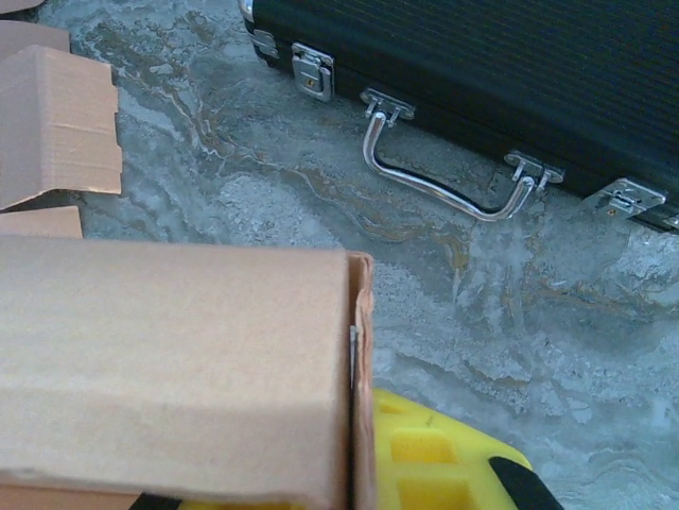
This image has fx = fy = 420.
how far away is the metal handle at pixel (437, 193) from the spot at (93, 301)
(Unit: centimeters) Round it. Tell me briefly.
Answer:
22 centimeters
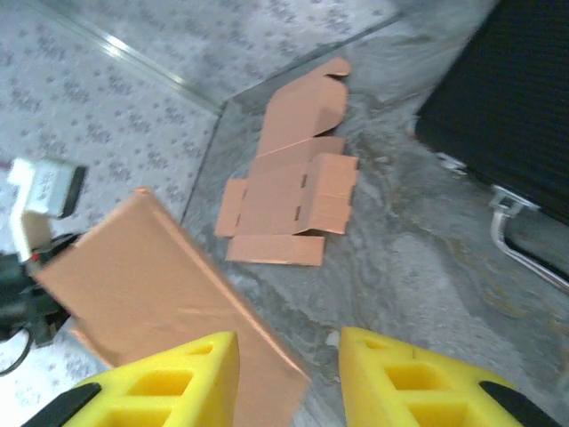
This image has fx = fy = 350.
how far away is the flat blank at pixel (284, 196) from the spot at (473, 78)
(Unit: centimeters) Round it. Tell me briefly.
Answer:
28 centimeters
